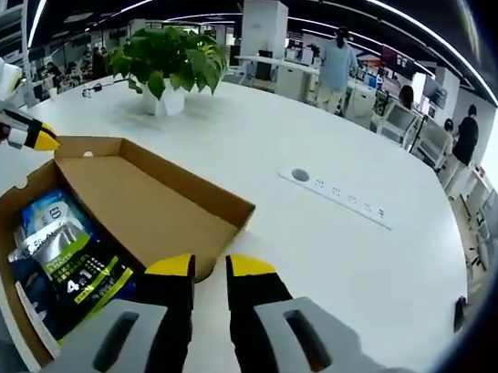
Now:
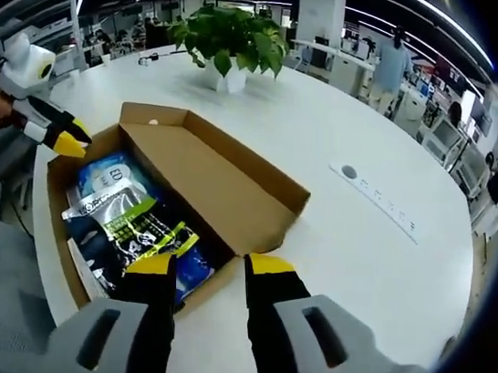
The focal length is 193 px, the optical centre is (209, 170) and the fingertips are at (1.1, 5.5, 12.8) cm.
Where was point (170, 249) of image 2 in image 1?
[105, 286]
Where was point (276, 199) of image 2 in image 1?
[219, 217]
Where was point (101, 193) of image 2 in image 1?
[41, 233]
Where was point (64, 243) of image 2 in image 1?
[12, 286]
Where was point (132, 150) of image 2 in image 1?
[68, 186]
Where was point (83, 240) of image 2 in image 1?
[27, 282]
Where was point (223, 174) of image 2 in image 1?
[158, 201]
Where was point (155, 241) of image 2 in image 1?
[91, 279]
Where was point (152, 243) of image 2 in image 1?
[88, 281]
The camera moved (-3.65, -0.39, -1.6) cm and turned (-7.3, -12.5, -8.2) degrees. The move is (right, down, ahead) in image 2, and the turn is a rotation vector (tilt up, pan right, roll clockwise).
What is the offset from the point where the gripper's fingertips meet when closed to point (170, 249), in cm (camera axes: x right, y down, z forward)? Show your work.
Same point in image 1: (105, 286)
Lens distortion: too large to triangulate
Depth by eye ~ 18.4 cm
Right of the camera ~ -4.1 cm
Down from the camera ~ 8.1 cm
Offset = (right, down, depth) - fingertips = (-4.1, 8.1, 18.4) - (1.1, 5.5, 12.8) = (-5.2, 2.6, 5.6) cm
Between the fingers? no
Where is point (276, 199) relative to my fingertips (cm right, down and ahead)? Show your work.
Same point in image 1: (219, 217)
Lens distortion: too large to triangulate
Depth by eye ~ 28.2 cm
Right of the camera ~ 10.3 cm
Down from the camera ~ 4.4 cm
Offset = (right, down, depth) - fingertips = (10.3, 4.4, 28.2) - (1.1, 5.5, 12.8) = (9.2, -1.1, 15.4) cm
Between the fingers? no
